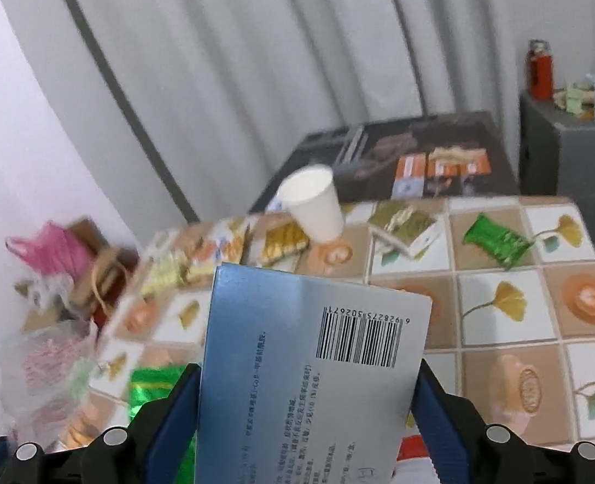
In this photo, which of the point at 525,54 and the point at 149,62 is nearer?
the point at 525,54

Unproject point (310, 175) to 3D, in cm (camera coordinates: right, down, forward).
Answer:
(1.6, -8.7, 43.1)

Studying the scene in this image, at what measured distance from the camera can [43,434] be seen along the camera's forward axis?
124mm

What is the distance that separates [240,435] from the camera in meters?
0.098

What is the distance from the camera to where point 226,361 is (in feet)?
0.336

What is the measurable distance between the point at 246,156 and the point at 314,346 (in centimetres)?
110.6

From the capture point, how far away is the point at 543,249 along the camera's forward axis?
0.993 ft

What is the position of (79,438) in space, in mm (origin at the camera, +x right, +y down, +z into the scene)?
(-305, 254, 327)

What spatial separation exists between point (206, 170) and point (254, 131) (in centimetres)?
25.7

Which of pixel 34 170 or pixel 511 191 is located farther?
pixel 34 170

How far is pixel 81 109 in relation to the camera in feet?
3.104

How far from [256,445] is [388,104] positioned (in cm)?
96.0

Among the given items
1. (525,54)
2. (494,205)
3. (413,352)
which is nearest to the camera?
(413,352)

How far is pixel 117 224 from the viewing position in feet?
3.688

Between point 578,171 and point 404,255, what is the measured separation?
2.270 ft

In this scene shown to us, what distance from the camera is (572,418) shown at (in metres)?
0.166

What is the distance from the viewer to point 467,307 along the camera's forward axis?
0.959 ft

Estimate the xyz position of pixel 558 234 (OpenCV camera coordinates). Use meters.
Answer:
(0.303, -0.020, 0.307)

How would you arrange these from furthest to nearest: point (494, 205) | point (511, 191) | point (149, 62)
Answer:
1. point (149, 62)
2. point (511, 191)
3. point (494, 205)

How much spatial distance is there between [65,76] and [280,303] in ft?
4.192

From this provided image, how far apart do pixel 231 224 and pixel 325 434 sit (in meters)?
0.521

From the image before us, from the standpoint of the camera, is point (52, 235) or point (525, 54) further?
point (52, 235)

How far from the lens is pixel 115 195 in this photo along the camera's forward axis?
1.079m
